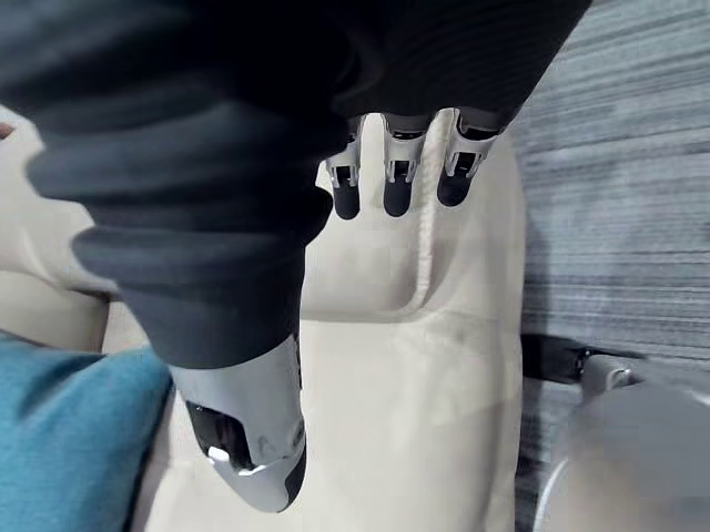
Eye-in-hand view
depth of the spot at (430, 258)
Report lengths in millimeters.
~251 mm.
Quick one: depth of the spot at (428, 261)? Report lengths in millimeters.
~251 mm.
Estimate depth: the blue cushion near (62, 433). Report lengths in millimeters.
~345 mm.
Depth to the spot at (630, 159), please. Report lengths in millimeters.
~498 mm.
